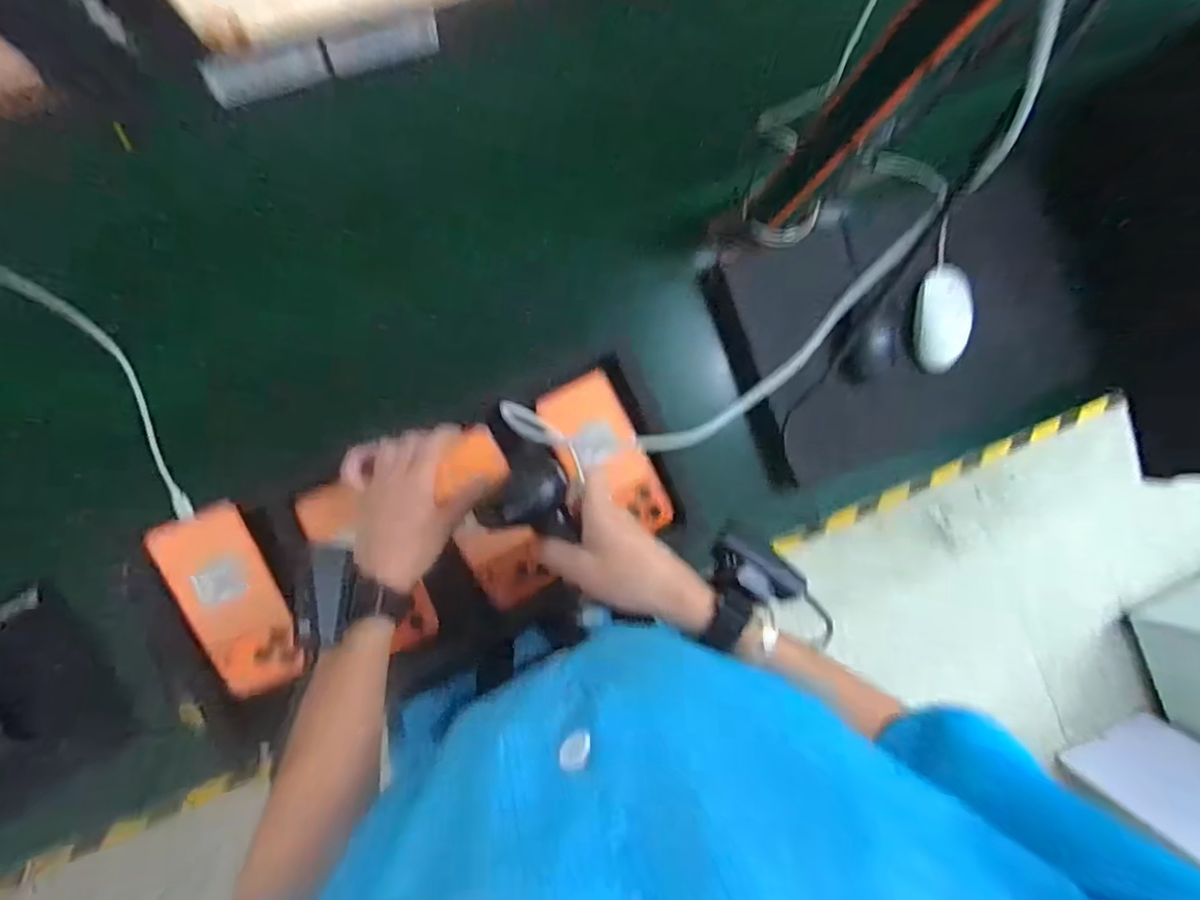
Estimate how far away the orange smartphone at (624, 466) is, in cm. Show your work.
Edge pixels: (571, 380), (656, 533)
True size across the line of sight ≈ 17.4 cm
Size in pixels = √((656 - 571)² + (533 - 380)²) = 175 px
Focal length ≈ 560 px
Depth = focal length · true size / size in pixels = 560 · 17.4 / 175 = 55.7 cm
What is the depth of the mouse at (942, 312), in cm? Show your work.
Edge pixels: (950, 263), (936, 374)
True size across the line of sight ≈ 13.4 cm
Size in pixels = √((950 - 936)² + (374 - 263)²) = 112 px
Depth = focal length · true size / size in pixels = 560 · 13.4 / 112 = 67.0 cm
